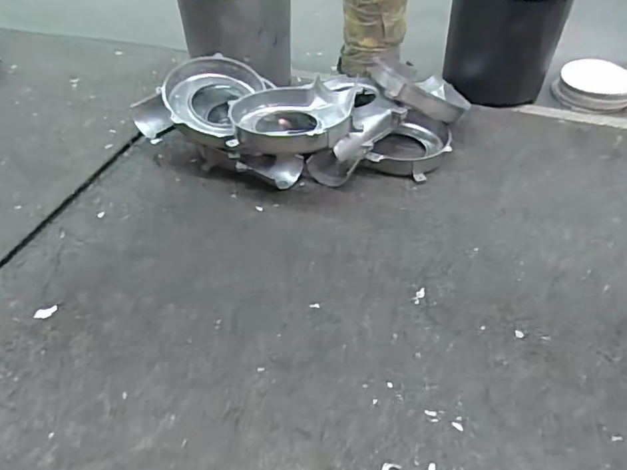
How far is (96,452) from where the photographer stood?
1.386 feet

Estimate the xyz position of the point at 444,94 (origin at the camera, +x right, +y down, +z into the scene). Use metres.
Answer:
(0.205, -0.220, 0.816)

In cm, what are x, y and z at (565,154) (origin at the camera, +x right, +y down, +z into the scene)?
(35.5, -11.4, 73.3)

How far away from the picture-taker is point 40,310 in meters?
0.53

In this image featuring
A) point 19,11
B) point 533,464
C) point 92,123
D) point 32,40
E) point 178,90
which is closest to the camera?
point 533,464

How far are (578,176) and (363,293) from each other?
1.196 ft

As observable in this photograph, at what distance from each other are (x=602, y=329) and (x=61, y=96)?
87.7 cm

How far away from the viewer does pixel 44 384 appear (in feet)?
1.54

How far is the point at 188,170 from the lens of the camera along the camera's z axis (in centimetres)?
71.4

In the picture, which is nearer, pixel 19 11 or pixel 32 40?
pixel 32 40

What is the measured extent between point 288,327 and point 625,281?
365 millimetres

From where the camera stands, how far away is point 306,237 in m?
0.61

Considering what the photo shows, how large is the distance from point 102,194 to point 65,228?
0.237 ft

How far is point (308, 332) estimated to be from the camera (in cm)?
51.0

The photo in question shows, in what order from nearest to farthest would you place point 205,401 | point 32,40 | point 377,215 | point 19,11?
1. point 205,401
2. point 377,215
3. point 32,40
4. point 19,11

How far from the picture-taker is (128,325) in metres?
0.52

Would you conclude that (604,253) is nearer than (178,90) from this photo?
Yes

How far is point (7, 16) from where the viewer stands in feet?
5.47

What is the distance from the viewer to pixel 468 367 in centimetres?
48.1

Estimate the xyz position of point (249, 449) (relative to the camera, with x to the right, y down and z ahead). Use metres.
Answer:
(-0.052, 0.175, 0.425)

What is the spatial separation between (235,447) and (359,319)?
170 millimetres

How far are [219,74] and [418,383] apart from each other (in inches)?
20.34

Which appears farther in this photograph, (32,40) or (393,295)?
(32,40)
